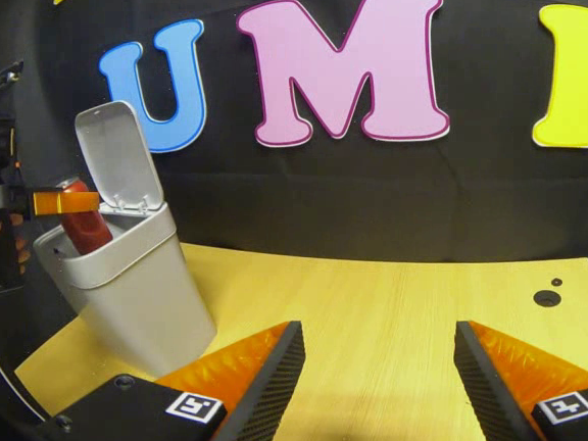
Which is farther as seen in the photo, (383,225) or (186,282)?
(383,225)

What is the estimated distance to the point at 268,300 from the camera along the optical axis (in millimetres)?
640

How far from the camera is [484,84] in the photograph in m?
0.40

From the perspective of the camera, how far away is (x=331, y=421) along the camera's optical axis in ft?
1.17

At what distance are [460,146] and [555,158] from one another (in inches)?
7.15

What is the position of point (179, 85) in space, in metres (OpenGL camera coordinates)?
(-0.254, 0.303, -0.596)

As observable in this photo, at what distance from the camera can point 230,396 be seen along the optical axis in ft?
0.30

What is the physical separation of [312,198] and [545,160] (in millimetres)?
451

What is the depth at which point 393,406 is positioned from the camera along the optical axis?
0.36 m

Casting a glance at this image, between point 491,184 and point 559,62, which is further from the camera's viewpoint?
point 491,184

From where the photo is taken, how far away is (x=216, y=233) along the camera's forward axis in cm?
81.7

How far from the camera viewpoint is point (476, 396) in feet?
0.30

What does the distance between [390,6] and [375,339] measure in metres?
0.60

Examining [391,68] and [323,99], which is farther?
[323,99]

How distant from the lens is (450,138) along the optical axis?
18.64 inches

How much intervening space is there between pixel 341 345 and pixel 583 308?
0.44m

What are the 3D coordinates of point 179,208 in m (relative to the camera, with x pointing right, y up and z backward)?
(-0.300, 0.028, -0.810)

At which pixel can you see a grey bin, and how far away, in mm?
(142, 295), 424 mm
